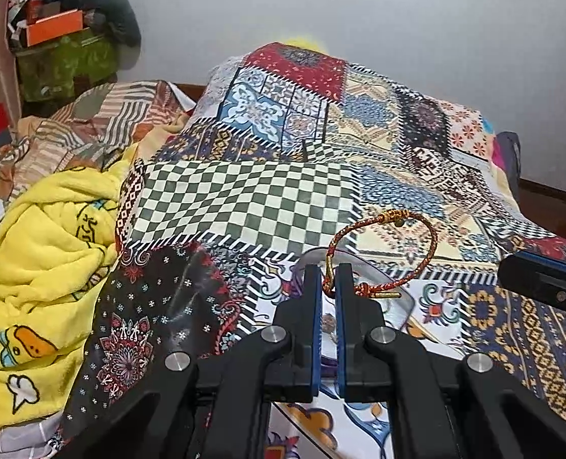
How far is it from the point at (530, 41) over to the point at (274, 278)?
A) 267.6 cm
B) 170.9 cm
=> B
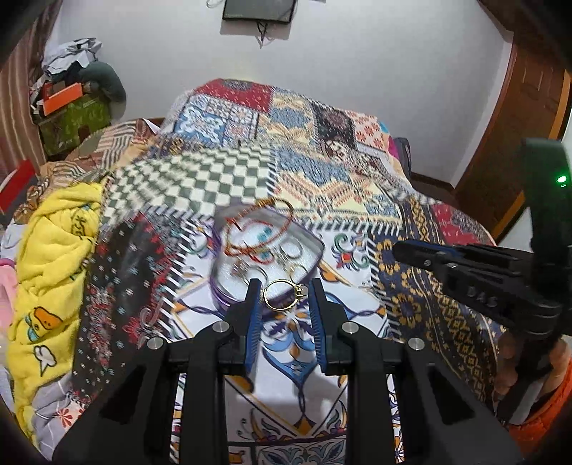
How far is it from the point at (196, 106) over to the point at (340, 48)?
A) 110.7 cm
B) 52.7 cm
=> A
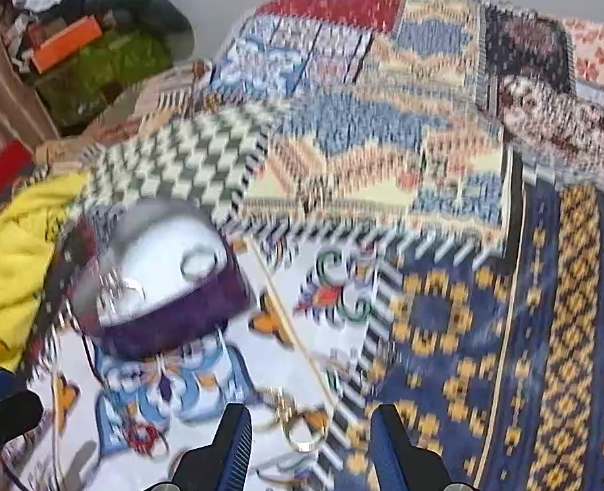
How far is it from the point at (589, 370) over to the point at (560, 370)?
A) 3.0 cm
B) 1.6 cm
=> B
